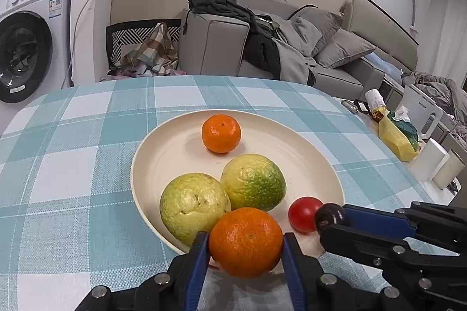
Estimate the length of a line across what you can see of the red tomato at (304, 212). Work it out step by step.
Real size ≈ 3.2 cm
Endpoints: (298, 233), (309, 196)
Size in the image = sqrt((309 - 298)^2 + (233 - 196)^2) = 39 px
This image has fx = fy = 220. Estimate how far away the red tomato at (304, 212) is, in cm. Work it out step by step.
Distance from the camera = focal length * real size / size in the image = 220 * 3.2 / 39 = 18.1 cm
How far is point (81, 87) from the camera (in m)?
0.28
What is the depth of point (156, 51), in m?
1.13
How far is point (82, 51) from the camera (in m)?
0.67
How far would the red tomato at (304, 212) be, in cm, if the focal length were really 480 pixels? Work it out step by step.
Distance from the camera = focal length * real size / size in the image = 480 * 3.2 / 39 = 39.4 cm
